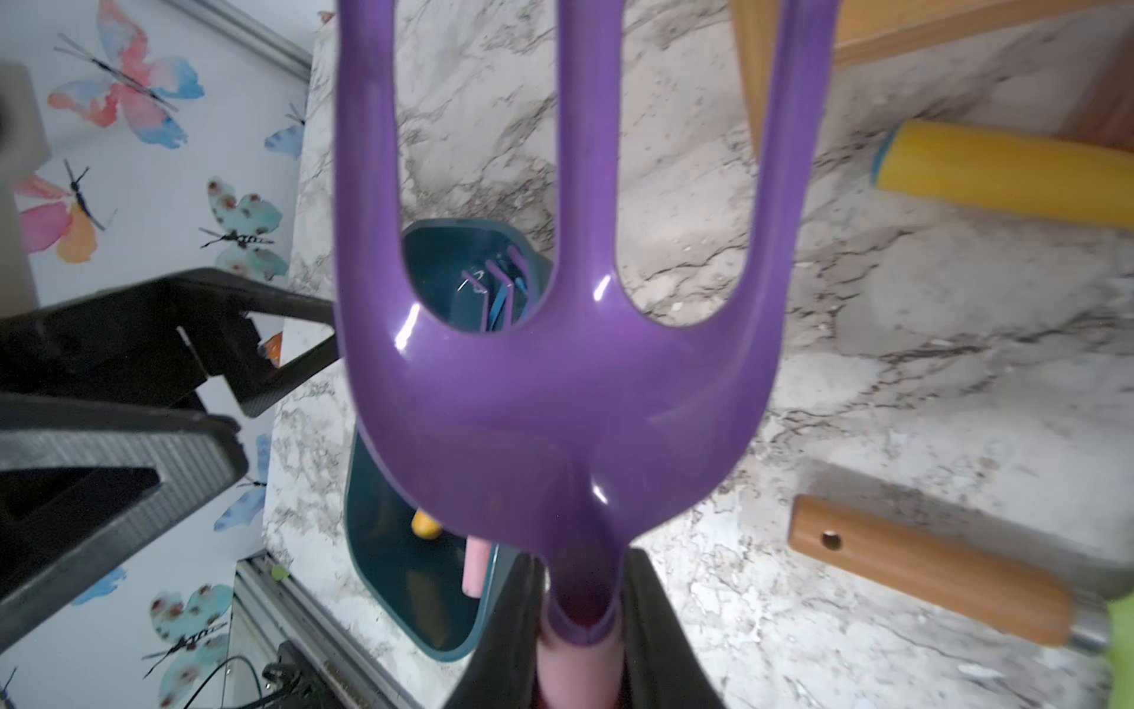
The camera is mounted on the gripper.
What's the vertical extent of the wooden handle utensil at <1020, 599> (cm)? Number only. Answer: 2.7
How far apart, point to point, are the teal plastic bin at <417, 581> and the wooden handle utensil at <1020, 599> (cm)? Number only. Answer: 31.6
